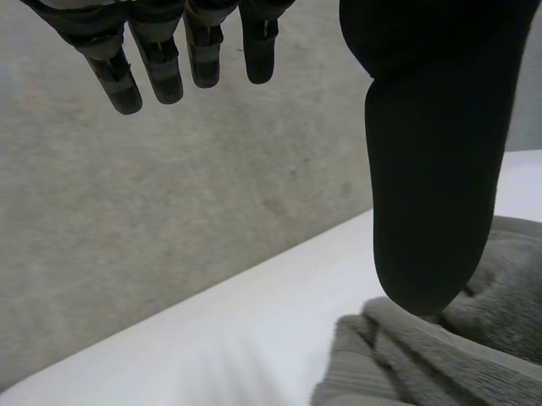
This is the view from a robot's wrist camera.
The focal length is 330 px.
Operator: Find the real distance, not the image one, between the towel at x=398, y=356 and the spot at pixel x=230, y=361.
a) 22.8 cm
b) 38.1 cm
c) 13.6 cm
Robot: a) 22.8 cm
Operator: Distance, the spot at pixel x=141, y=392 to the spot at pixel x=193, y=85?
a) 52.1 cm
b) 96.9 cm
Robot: a) 52.1 cm
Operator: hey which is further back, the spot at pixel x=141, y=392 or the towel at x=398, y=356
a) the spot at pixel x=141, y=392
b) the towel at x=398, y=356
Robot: a) the spot at pixel x=141, y=392
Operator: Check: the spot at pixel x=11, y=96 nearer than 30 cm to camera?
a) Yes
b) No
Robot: b) No
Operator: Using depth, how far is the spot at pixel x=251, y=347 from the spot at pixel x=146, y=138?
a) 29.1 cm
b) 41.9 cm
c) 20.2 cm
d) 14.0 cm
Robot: b) 41.9 cm
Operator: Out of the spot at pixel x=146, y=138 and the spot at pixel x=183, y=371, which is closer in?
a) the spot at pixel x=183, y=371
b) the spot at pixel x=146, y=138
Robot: a) the spot at pixel x=183, y=371
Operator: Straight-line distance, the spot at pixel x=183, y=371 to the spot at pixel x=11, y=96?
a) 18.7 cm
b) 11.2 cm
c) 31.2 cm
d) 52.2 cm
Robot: d) 52.2 cm
